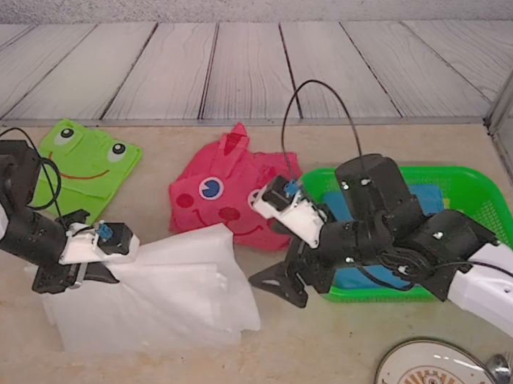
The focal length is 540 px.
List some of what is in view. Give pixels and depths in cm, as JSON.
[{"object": "round patterned plate", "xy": [413, 372], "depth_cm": 86.5}]
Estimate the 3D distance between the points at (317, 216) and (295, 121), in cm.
59.4
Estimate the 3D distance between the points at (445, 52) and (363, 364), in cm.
65.9
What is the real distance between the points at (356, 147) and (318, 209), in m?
0.531
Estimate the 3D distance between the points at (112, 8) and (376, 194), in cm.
68.4
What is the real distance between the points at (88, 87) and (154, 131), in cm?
17.4
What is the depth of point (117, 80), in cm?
118.4
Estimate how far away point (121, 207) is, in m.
1.080
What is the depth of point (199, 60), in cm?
114.2
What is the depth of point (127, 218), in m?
1.080
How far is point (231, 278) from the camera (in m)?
0.716
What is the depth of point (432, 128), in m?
1.235
